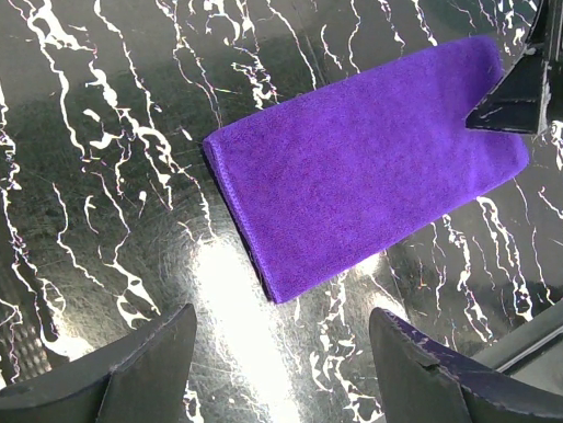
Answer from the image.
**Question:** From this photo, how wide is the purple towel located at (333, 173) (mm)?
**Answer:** 144 millimetres

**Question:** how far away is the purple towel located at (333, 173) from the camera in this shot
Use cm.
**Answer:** 35.8 centimetres

